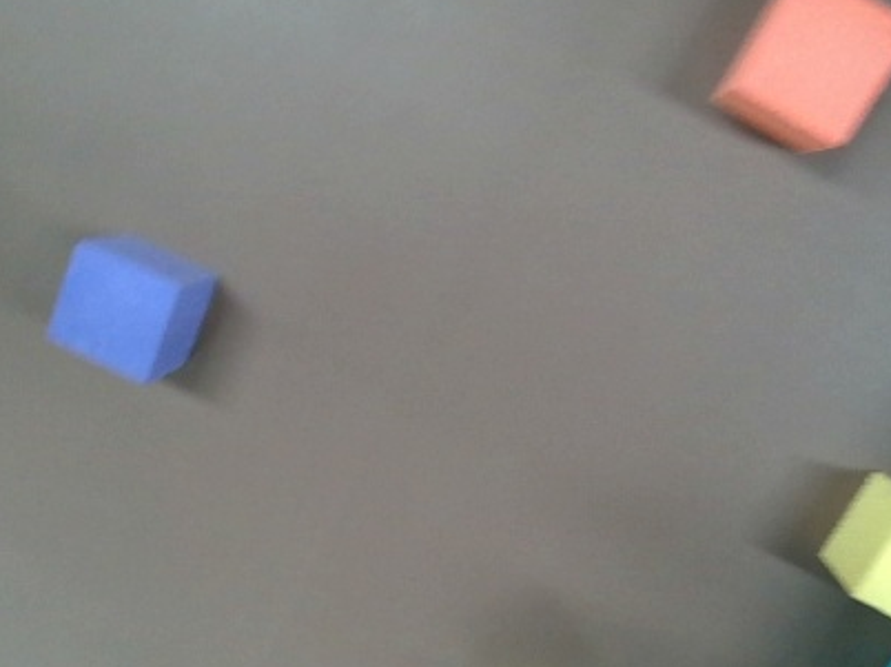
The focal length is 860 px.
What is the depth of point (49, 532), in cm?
57.1
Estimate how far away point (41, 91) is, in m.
0.51
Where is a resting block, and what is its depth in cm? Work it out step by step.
Pixel: (131, 309)
Opposite edges: (64, 279), (198, 336)
Apparent size = √((198 − 64)² + (336 − 279)²) = 146 px
Real size ≈ 8.3 cm
Depth = focal length × real size / apparent size = 860 × 8.3 / 146 = 48.9 cm
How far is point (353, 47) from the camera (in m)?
0.48
